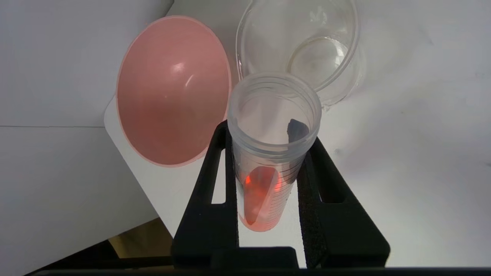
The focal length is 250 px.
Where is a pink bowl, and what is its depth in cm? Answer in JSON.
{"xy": [174, 81], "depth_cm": 31.1}
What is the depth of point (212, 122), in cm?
30.2
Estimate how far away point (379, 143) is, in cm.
23.0
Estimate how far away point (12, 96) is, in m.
0.289
